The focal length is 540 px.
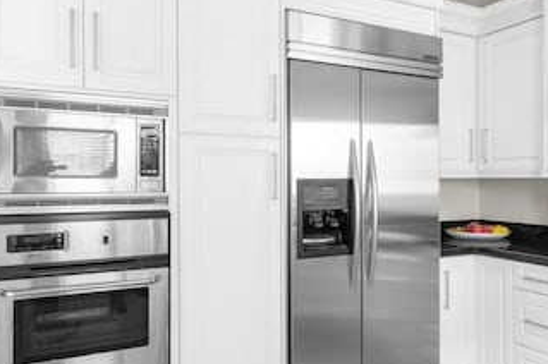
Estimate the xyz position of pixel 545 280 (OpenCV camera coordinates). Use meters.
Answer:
(1.46, 0.53, 2.70)

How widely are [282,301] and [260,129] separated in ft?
2.77

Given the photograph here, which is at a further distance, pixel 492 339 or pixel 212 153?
pixel 492 339

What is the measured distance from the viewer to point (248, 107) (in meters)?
2.60

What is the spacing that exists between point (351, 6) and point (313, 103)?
589mm

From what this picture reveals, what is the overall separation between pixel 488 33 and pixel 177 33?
207cm

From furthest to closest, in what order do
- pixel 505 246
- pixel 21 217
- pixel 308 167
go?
pixel 505 246 > pixel 308 167 > pixel 21 217

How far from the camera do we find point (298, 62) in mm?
2675

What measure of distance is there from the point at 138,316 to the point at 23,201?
65 centimetres

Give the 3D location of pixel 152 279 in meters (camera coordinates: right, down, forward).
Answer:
(-0.50, 0.41, 2.41)

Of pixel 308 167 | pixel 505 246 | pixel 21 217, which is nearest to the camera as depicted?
pixel 21 217

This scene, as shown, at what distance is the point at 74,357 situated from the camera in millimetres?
2315

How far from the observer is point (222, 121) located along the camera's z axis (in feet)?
8.36

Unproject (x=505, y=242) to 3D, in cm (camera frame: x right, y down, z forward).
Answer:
(154, 41, 338)

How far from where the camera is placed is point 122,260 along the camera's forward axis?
238cm

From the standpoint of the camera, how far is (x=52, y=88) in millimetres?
2287

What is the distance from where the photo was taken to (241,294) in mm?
2584

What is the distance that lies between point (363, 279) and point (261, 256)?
1.88 ft

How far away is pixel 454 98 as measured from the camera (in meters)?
3.39

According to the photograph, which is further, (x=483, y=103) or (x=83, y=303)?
(x=483, y=103)

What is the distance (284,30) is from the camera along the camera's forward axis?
2.66m

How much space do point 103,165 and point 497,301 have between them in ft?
7.43
